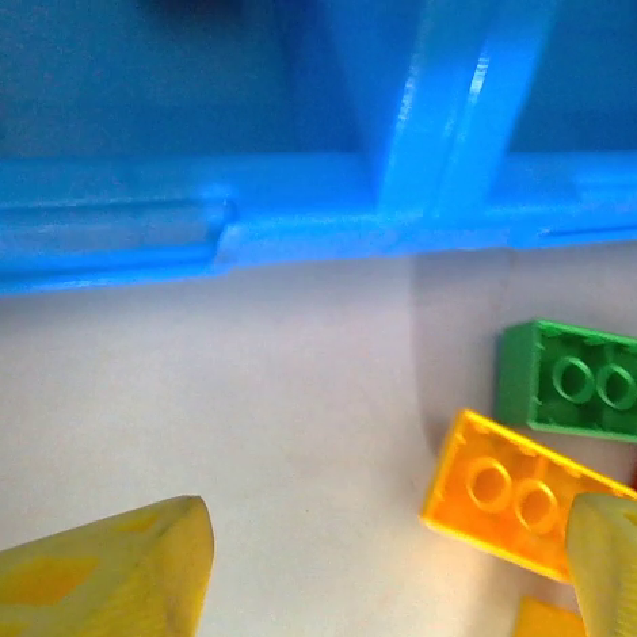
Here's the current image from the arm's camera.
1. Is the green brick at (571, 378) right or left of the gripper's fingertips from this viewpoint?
right
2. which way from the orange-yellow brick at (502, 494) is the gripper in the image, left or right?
left
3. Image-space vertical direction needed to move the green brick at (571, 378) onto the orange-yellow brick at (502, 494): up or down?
down
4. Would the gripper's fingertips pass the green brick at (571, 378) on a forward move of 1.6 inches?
no
